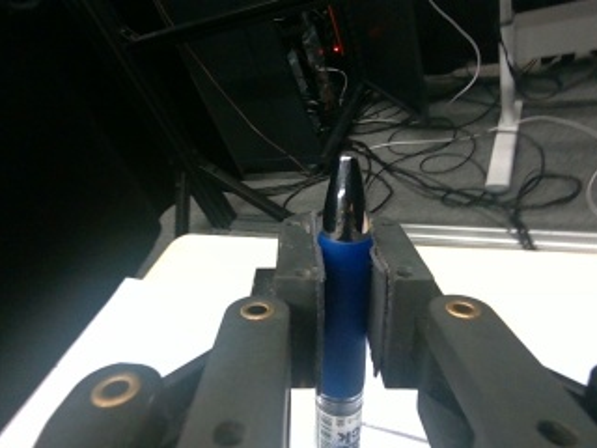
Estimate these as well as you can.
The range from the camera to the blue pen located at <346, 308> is 0.1 m.
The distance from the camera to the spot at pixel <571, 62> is 1.6 m.
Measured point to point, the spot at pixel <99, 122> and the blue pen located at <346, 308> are 1.2 m apart.
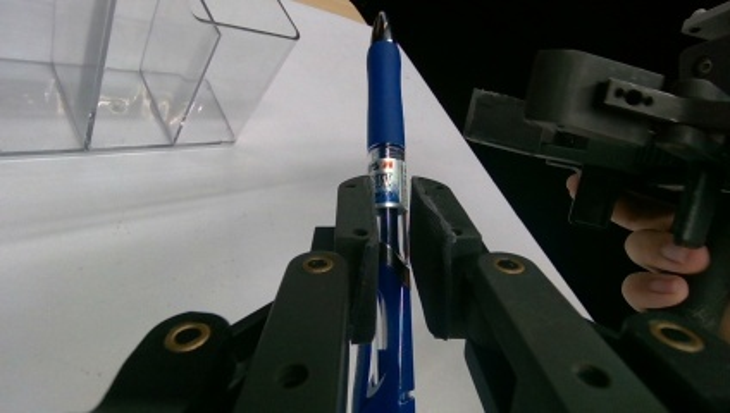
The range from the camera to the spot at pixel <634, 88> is 0.1 m.
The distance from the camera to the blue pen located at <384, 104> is 0.1 m.
